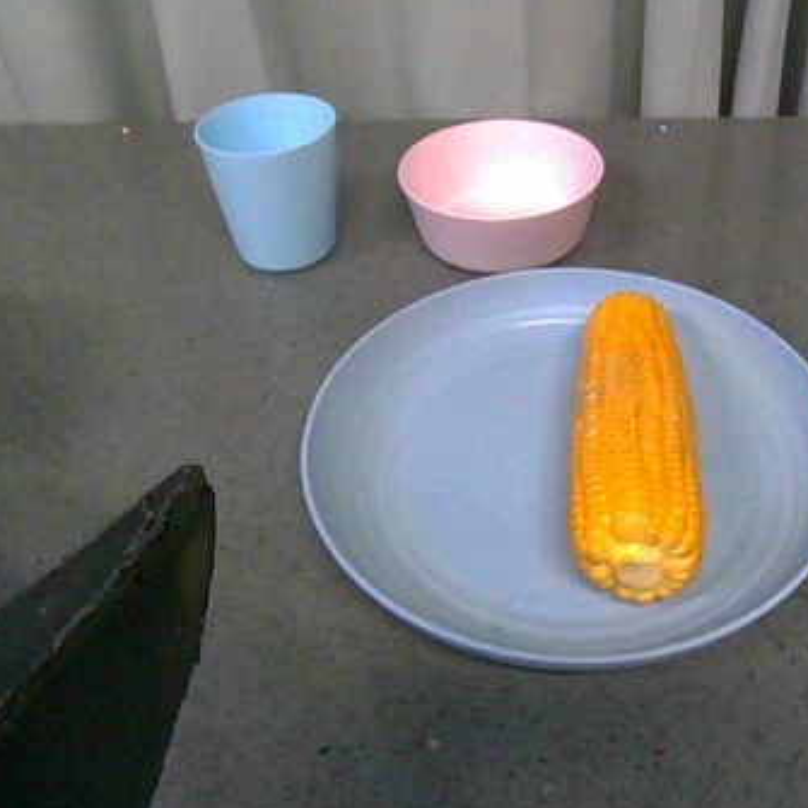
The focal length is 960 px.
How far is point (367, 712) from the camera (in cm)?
32.4
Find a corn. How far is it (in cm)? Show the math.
Position in the image: (637, 500)
Opposite edges: (572, 447), (698, 447)
Span in the image = 698 - 572 = 126 px
Real span: about 4.9 cm
Distance = focal length * real span / span in the image = 960 * 4.9 / 126 = 37.3 cm
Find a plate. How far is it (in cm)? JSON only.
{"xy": [440, 423], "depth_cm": 43.3}
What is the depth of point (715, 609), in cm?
34.3
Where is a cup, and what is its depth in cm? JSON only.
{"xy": [283, 165], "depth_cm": 50.2}
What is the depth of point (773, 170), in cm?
64.6
